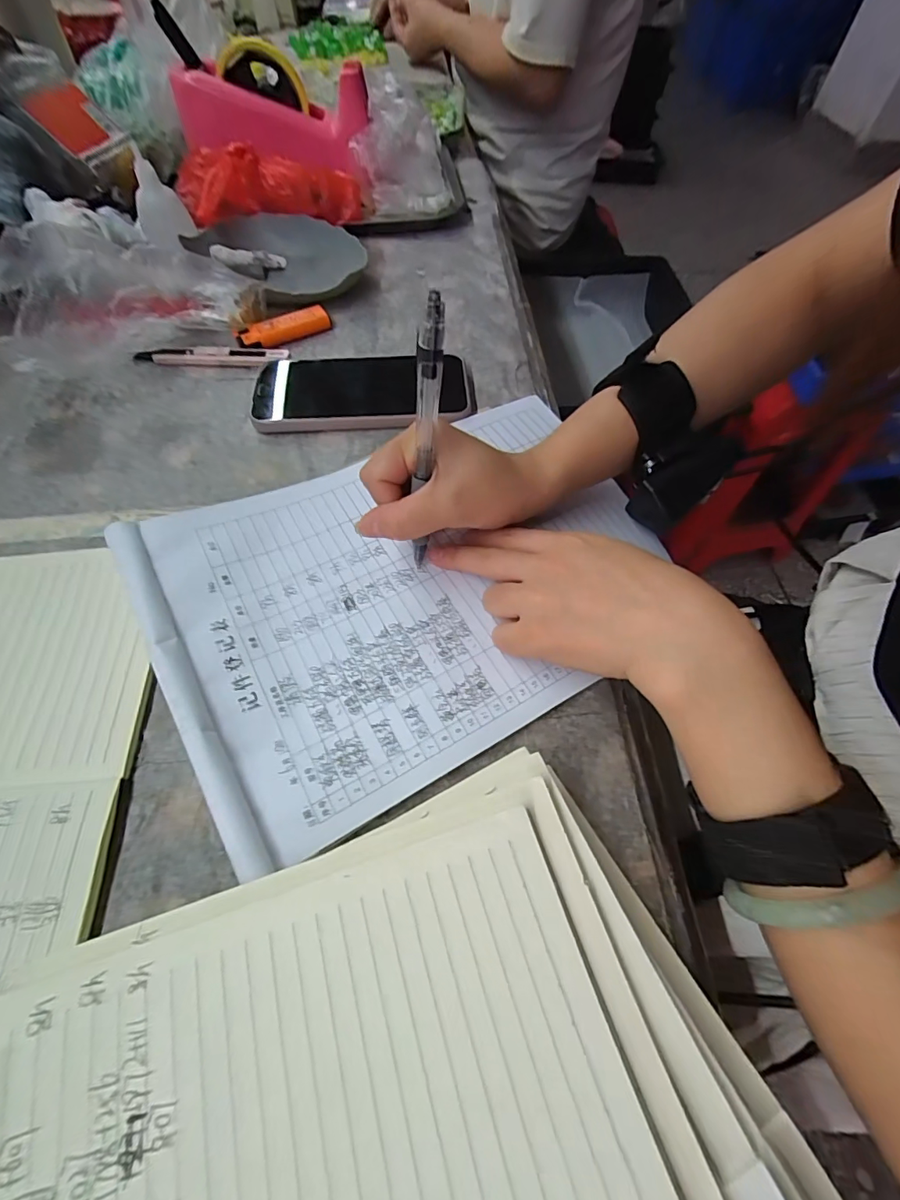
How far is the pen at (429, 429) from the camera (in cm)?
24.1
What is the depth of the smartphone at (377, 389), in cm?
36.8
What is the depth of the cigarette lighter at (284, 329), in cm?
40.6
